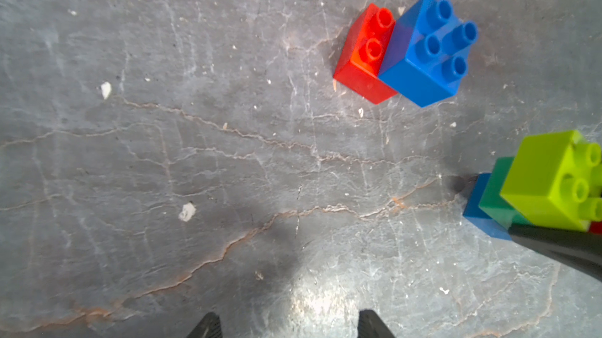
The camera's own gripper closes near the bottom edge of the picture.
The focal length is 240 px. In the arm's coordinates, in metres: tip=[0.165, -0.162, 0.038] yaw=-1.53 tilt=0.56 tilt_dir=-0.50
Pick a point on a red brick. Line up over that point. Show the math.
Red brick: at (365, 58)
Going straight down, the gripper lands at: (269, 296)
Error right in the image ≈ 0.043 m
Error up in the image ≈ 0.111 m
Image right, in the arm's axes = (cos(yaw), sin(yaw)) = (cos(-1.53), sin(-1.53)) = (0.041, -0.999)
Image up, in the arm's axes = (-sin(yaw), cos(yaw)) = (0.999, 0.041)
Move = error right × image right + error up × image up = 0.043 × (0.041, -0.999) + 0.111 × (0.999, 0.041) = (0.113, -0.038) m
Goal = tip + move = (0.165, -0.162) + (0.113, -0.038) = (0.278, -0.200) m
Length of the move = √(0.113² + (-0.038)²) = 0.119 m
Lined up to begin with (within 0.02 m)? 0.119 ≥ 0.02, so no
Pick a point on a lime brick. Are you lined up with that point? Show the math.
Lime brick: at (553, 184)
Going straight down, the gripper lands at: (269, 296)
Error right in the image ≈ 0.119 m
Error up in the image ≈ 0.053 m
Image right, in the arm's axes = (cos(yaw), sin(yaw)) = (cos(-1.53), sin(-1.53)) = (0.041, -0.999)
Image up, in the arm's axes = (-sin(yaw), cos(yaw)) = (0.999, 0.041)
Move = error right × image right + error up × image up = 0.119 × (0.041, -0.999) + 0.053 × (0.999, 0.041) = (0.058, -0.117) m
Goal = tip + move = (0.165, -0.162) + (0.058, -0.117) = (0.223, -0.279) m
Length of the move = √(0.058² + (-0.117)²) = 0.131 m
Lined up (within 0.02 m)? 0.131 ≥ 0.02, so no
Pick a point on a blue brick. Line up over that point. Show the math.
Blue brick: at (476, 212)
Going straight down, the gripper lands at: (269, 296)
Error right in the image ≈ 0.137 m
Error up in the image ≈ 0.037 m
Image right, in the arm's axes = (cos(yaw), sin(yaw)) = (cos(-1.53), sin(-1.53)) = (0.041, -0.999)
Image up, in the arm's axes = (-sin(yaw), cos(yaw)) = (0.999, 0.041)
Move = error right × image right + error up × image up = 0.137 × (0.041, -0.999) + 0.037 × (0.999, 0.041) = (0.043, -0.135) m
Goal = tip + move = (0.165, -0.162) + (0.043, -0.135) = (0.208, -0.297) m
Length of the move = √(0.043² + (-0.135)²) = 0.142 m
Lined up to begin with (within 0.02 m)? 0.142 ≥ 0.02, so no
